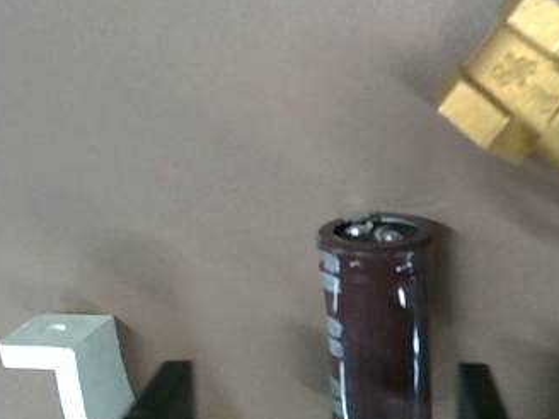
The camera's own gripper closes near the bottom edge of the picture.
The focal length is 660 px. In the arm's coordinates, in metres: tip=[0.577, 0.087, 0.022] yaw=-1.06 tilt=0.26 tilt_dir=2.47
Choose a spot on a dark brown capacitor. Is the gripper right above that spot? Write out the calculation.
Dark brown capacitor: at (379, 344)
Going straight down, the gripper lands at: (324, 412)
Gap right in the image ~ 0.013 m
Gap up in the image ~ 0.020 m
Image right, in the arm's axes = (cos(yaw), sin(yaw)) = (cos(-1.06), sin(-1.06)) = (0.489, -0.872)
Image up, in the arm's axes = (-sin(yaw), cos(yaw)) = (0.872, 0.489)
Move = gap right * image right + gap up * image up = 0.013 * (0.489, -0.872) + 0.020 * (0.872, 0.489) = (0.024, -0.002) m
New position = tip + move = (0.577, 0.087) + (0.024, -0.002) = (0.601, 0.085) m
Length of the move = sqrt(0.024**2 + (-0.002)**2) = 0.024 m
Lined up (within 0.02 m)? 0.024 >= 0.02, so no
